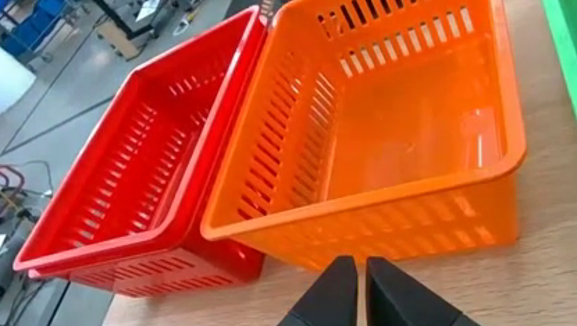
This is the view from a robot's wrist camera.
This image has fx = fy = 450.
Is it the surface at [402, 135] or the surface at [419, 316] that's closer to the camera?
The surface at [419, 316].
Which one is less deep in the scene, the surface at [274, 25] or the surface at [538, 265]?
The surface at [538, 265].
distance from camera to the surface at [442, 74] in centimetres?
24.0 cm.
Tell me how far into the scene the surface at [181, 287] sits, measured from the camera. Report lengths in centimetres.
23.7 cm.
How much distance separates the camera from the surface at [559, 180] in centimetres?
16.0 cm.
